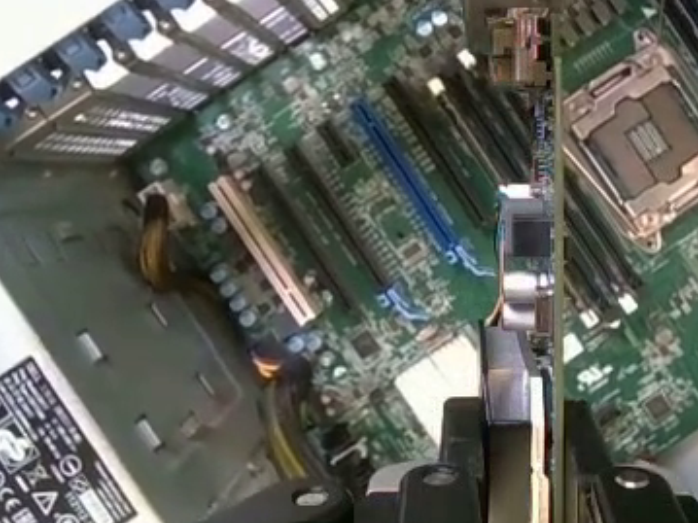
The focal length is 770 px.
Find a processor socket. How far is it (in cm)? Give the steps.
Position in the image: (646, 144)
Edge pixels: (599, 77), (693, 203)
Apparent span = sqrt((693 - 599)^2 + (203 - 77)^2) = 157 px
Physical span: about 8.2 cm
Distance = focal length * physical span / apparent span = 770 * 8.2 / 157 = 40.2 cm
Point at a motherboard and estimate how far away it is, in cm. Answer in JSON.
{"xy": [331, 189], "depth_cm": 39.9}
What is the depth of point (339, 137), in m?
0.394
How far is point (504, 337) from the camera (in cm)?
17.0
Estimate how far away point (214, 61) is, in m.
0.347
